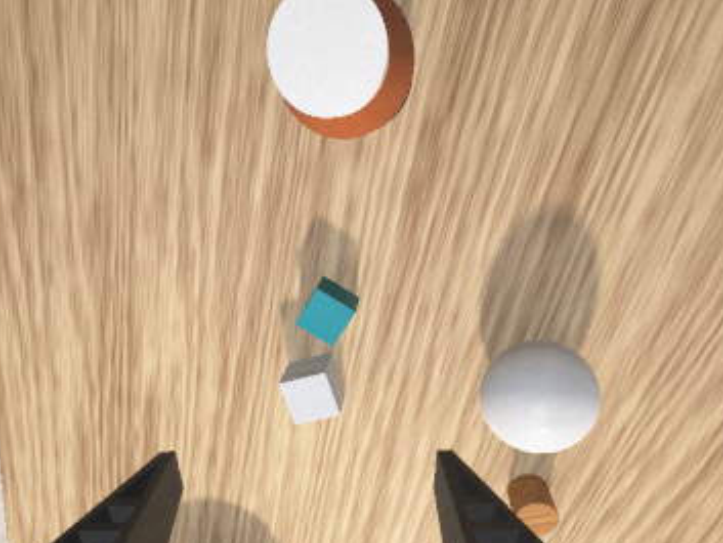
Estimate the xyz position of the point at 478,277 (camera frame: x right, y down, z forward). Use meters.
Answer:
(0.059, 0.006, 0.280)

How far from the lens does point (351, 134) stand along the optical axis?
0.18 meters

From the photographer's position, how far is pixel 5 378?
32.0cm

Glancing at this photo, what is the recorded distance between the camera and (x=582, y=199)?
267mm

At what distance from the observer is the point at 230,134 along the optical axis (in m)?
0.27

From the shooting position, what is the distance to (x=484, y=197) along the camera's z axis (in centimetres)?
27.0

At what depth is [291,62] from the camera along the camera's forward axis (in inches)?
5.58

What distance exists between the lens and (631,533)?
316 mm

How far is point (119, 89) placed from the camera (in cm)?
26.9
